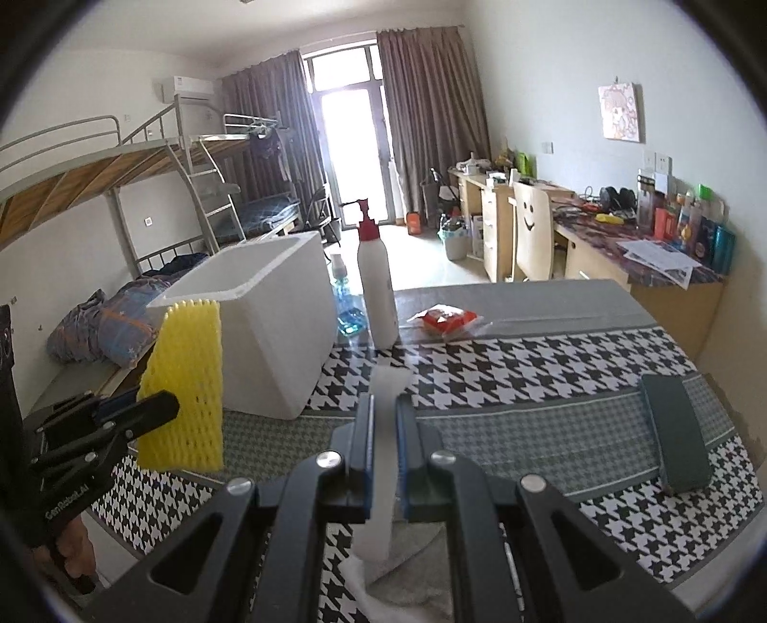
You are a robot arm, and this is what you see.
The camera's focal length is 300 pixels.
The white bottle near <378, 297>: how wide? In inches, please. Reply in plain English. The white bottle near <378, 297> measures 1.4 in across.
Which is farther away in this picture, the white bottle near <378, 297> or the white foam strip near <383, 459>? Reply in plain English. Of the white bottle near <378, 297> and the white foam strip near <383, 459>, the one sitting further away is the white bottle.
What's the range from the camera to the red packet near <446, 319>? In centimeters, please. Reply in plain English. From the viewpoint of this photo, the red packet near <446, 319> is 39.3 cm away.
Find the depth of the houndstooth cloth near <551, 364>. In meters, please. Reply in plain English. Along the camera's viewing axis, the houndstooth cloth near <551, 364> is 0.320 m out.
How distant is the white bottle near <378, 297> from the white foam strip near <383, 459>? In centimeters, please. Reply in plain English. The distance from the white foam strip near <383, 459> to the white bottle near <378, 297> is 26.5 cm.
